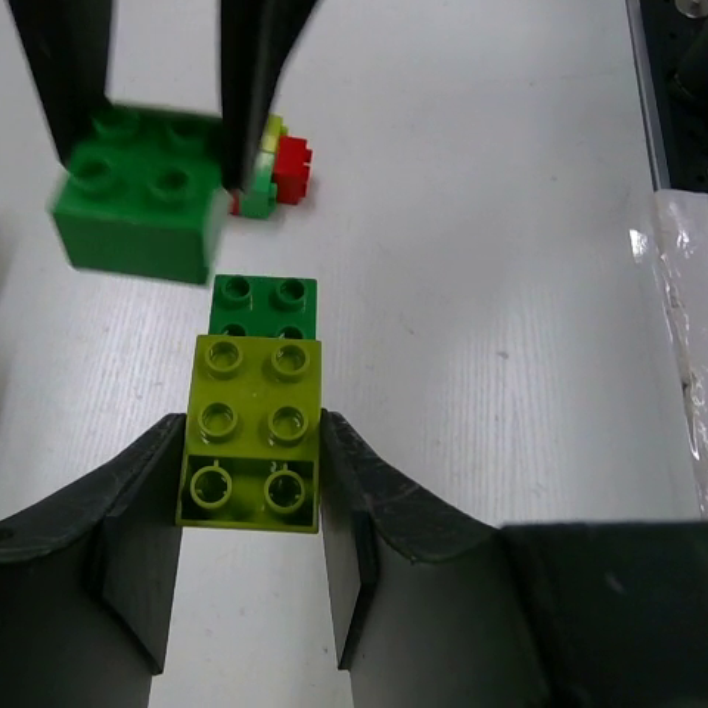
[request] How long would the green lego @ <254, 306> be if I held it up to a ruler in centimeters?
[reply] 2.7 cm.
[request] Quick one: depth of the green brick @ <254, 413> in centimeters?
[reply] 13.4 cm.
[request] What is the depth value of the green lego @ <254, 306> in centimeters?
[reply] 15.0 cm.
